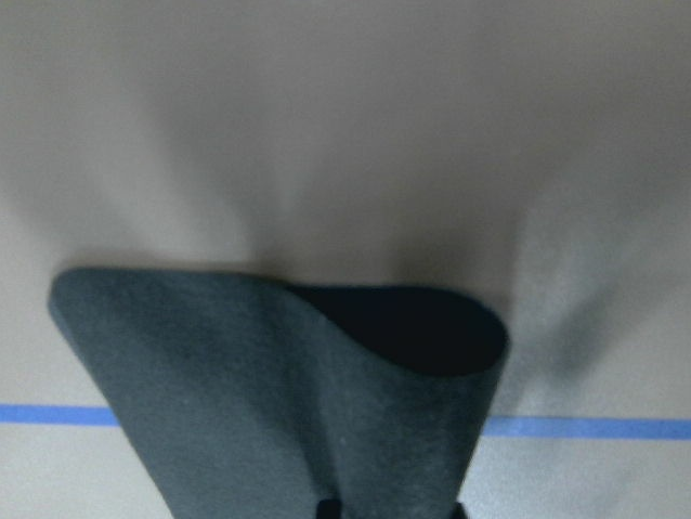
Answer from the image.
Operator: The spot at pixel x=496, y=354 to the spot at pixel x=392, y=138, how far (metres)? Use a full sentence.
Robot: The vector from the spot at pixel x=496, y=354 to the spot at pixel x=392, y=138 has a length of 0.051m.
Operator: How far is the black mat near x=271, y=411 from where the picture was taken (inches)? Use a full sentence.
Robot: From the lens, the black mat near x=271, y=411 is about 4.8in away.
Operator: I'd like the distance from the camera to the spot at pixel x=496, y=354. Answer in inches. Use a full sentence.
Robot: Seen from the camera, the spot at pixel x=496, y=354 lies at a depth of 4.1in.
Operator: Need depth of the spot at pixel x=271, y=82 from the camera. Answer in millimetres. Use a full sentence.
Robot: From where the picture was taken, the spot at pixel x=271, y=82 is about 75mm away.
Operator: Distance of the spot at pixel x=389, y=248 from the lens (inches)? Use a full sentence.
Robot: The camera is separated from the spot at pixel x=389, y=248 by 3.8in.
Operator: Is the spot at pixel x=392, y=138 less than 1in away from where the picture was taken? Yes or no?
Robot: no
